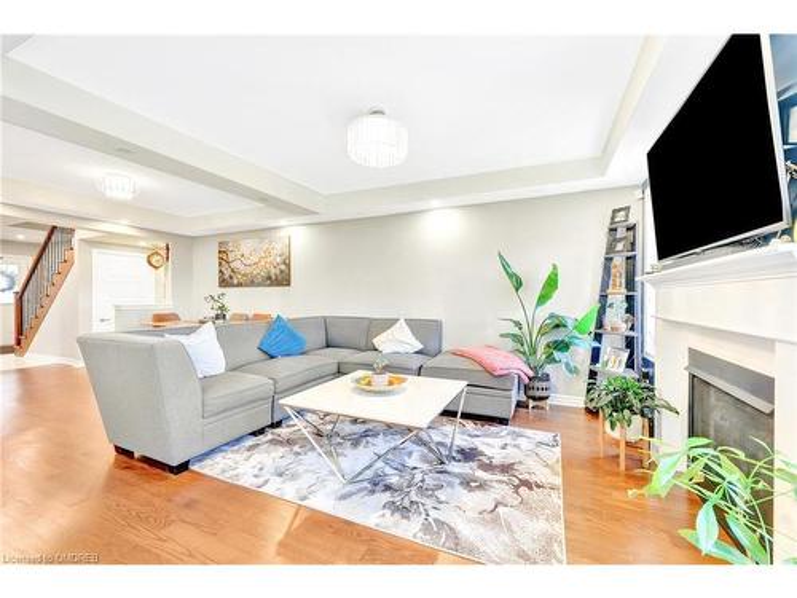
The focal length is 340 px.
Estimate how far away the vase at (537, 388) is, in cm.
343.8
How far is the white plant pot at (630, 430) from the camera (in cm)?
260.7
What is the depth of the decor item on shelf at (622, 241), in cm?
333.2
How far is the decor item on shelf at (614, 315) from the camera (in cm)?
332.1
